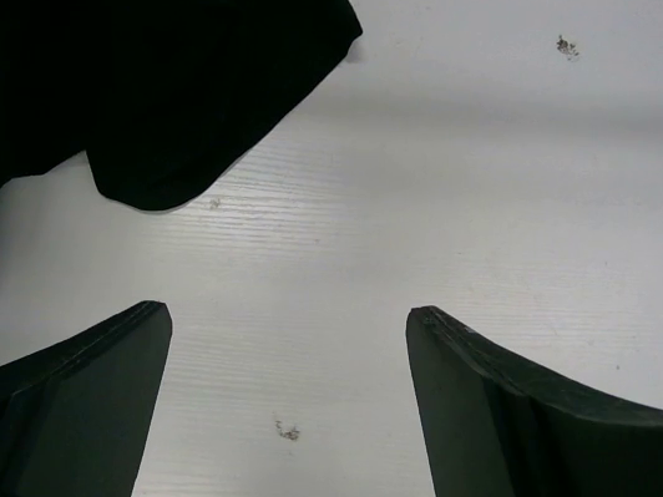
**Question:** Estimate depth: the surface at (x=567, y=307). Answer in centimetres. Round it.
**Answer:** Depth: 35 centimetres.

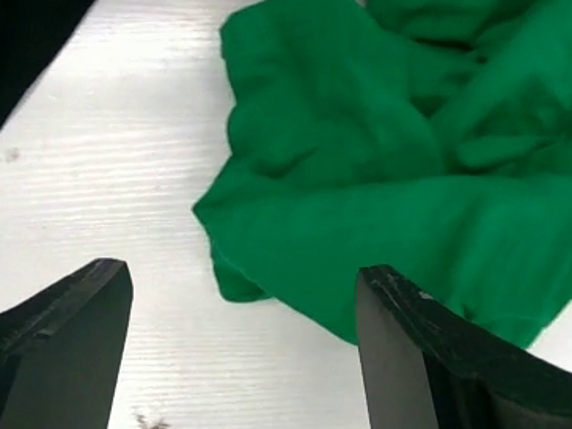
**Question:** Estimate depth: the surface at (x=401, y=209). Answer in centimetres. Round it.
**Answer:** Depth: 23 centimetres.

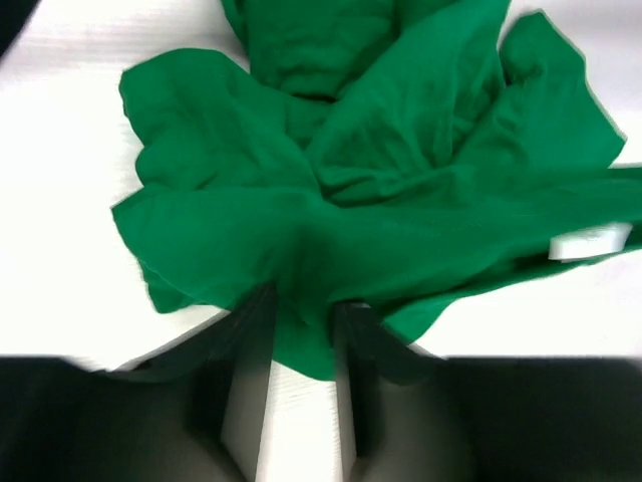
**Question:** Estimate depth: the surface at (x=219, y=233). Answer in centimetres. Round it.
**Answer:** Depth: 18 centimetres.

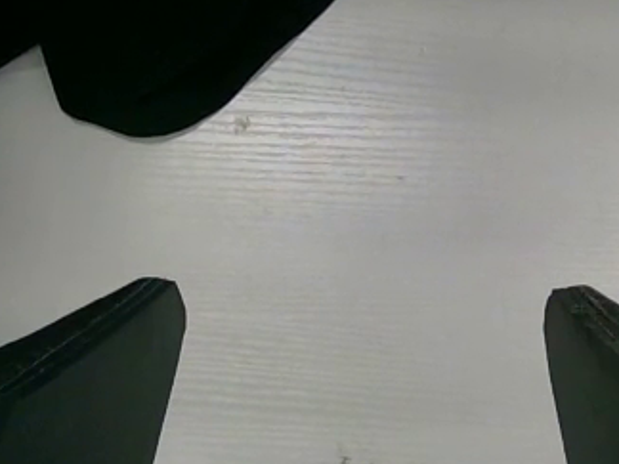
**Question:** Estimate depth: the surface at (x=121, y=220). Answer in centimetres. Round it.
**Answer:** Depth: 34 centimetres.

